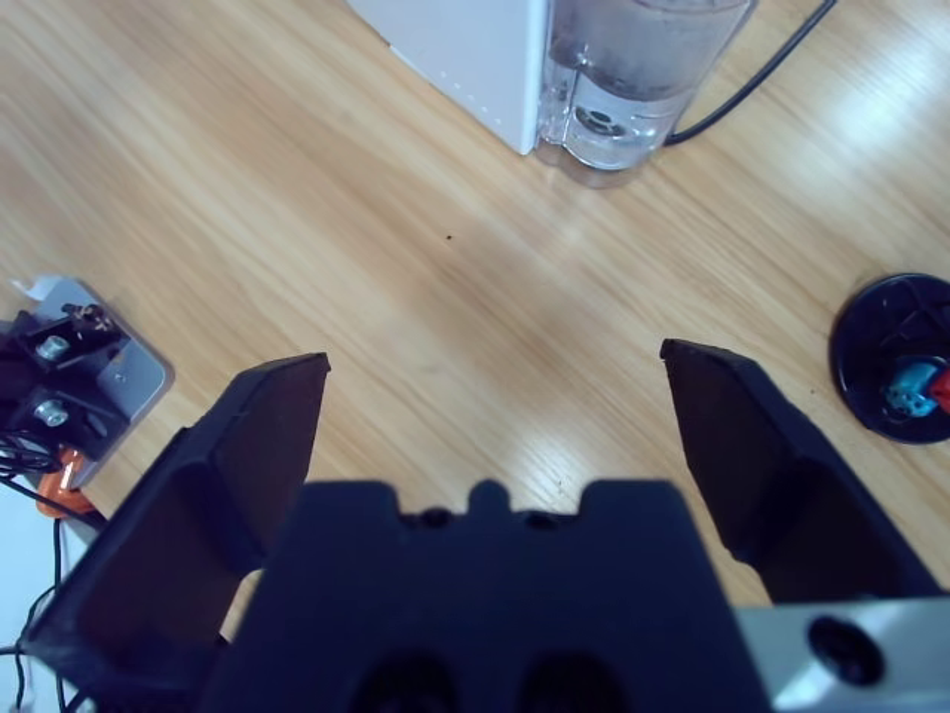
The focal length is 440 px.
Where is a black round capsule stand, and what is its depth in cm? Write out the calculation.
Position in the image: (898, 358)
Opposite edges: (889, 277), (889, 437)
Span in pixels = 437 - 277 = 160 px
True span ~ 10.3 cm
Distance = focal length * true span / span in pixels = 440 * 10.3 / 160 = 28.3 cm
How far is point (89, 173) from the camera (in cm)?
31.5
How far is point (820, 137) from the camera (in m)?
0.29
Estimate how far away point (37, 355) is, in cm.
26.8
